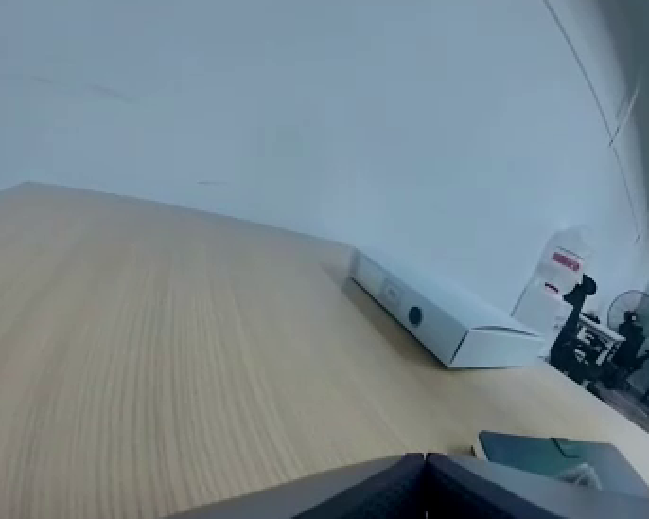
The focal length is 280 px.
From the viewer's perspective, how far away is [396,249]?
1.092m

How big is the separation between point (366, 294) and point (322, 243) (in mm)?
357

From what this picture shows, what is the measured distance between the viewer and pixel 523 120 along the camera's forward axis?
3.577 feet

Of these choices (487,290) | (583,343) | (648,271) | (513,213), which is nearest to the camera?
(513,213)

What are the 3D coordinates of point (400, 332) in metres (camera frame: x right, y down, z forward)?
(0.104, 0.103, 0.387)

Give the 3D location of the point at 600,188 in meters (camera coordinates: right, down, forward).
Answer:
(2.028, -0.672, 1.540)

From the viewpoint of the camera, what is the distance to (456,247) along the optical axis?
1210mm

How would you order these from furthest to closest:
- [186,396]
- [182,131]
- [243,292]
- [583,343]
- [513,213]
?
1. [583,343]
2. [513,213]
3. [182,131]
4. [243,292]
5. [186,396]

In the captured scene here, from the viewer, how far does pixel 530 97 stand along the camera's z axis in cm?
106.1

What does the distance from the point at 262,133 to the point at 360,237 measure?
1.489ft

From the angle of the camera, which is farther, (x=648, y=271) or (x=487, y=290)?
(x=648, y=271)

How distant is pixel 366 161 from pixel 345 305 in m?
0.645

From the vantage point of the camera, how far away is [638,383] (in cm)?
227.1

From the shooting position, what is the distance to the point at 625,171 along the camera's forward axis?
63.39 inches

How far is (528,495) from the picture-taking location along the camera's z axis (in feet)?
0.155

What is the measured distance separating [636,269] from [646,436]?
4776mm

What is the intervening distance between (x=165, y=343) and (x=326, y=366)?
5.54 inches

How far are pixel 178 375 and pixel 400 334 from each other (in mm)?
278

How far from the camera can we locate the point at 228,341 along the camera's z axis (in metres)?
0.260

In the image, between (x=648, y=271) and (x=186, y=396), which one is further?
(x=648, y=271)

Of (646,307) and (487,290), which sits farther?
(646,307)

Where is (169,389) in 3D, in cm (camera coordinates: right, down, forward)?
(-11.1, 8.3, 18.6)

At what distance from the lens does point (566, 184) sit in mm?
1366
